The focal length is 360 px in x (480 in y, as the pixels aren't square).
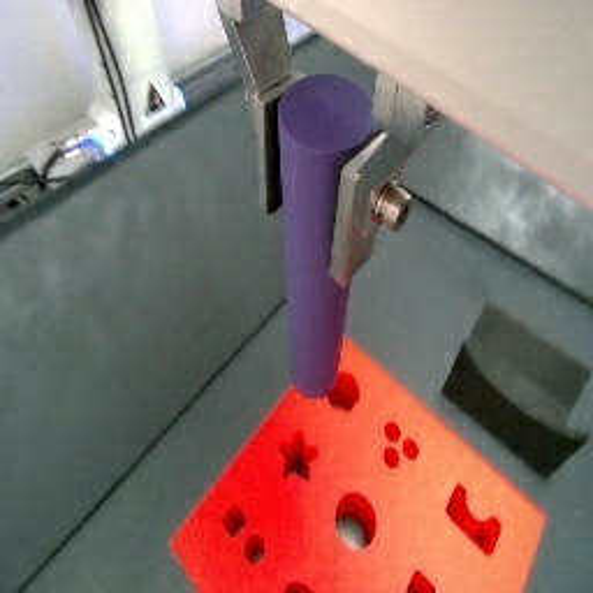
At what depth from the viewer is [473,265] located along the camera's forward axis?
1.739ft

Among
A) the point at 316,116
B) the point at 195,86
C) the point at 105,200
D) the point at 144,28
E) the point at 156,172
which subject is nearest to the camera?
the point at 316,116

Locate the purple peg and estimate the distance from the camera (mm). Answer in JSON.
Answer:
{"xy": [316, 232], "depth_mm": 155}

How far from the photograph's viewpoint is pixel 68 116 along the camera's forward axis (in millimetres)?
649

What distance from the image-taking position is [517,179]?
530mm

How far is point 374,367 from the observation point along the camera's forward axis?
0.388 meters

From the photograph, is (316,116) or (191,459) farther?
(191,459)

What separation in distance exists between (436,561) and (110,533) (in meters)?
0.304

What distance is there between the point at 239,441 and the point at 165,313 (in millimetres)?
135

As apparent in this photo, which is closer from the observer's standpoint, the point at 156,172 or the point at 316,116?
the point at 316,116

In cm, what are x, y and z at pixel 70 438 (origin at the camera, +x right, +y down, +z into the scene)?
(-21.4, 10.3, 35.1)

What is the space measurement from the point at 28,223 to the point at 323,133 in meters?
0.332

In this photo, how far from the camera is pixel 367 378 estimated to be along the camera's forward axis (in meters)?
0.381

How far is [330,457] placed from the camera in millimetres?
339

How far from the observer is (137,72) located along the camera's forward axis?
525 millimetres

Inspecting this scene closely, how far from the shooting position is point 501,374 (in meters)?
0.430

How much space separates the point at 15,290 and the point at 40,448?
0.112 m

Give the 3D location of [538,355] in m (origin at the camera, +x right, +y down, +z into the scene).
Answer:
(0.292, 0.050, 0.421)
